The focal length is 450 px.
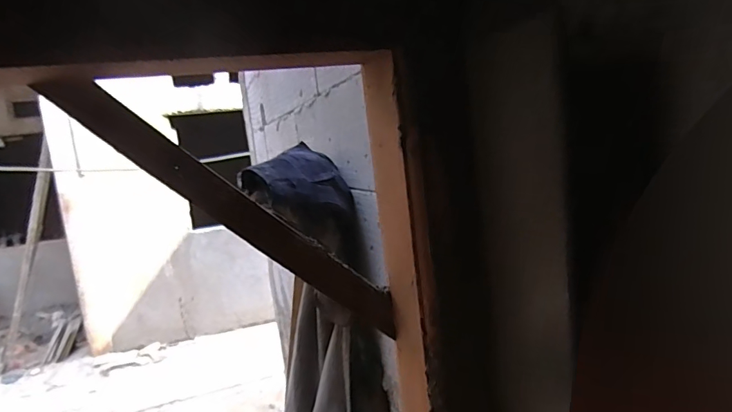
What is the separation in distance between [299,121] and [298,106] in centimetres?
4.3

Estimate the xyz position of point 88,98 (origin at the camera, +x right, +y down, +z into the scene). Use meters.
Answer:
(-0.201, -0.078, 0.320)

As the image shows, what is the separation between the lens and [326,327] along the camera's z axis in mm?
886

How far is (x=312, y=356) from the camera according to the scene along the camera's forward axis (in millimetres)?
917

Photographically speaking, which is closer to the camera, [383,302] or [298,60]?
[298,60]

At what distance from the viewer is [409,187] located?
34.3 centimetres

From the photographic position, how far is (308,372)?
36.03 inches

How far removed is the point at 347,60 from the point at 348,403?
71.2 centimetres

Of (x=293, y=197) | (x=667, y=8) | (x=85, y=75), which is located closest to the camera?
(x=667, y=8)

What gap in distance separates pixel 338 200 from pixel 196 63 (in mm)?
505

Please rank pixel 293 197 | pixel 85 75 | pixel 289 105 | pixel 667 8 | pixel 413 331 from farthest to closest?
1. pixel 289 105
2. pixel 293 197
3. pixel 413 331
4. pixel 85 75
5. pixel 667 8

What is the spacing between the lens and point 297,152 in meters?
0.885

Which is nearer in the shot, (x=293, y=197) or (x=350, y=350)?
(x=293, y=197)

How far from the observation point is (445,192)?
34.6 cm

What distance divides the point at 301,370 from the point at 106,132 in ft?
2.354

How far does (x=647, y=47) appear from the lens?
0.289m

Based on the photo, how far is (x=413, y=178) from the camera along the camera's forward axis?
34.1 centimetres

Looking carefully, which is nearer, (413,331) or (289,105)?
(413,331)

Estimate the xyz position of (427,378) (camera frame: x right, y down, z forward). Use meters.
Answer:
(0.050, 0.140, 0.365)

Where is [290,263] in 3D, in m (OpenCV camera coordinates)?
(-0.065, 0.050, 0.385)

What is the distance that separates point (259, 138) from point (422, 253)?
5.421ft

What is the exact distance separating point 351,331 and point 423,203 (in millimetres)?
567

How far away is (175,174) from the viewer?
0.341m
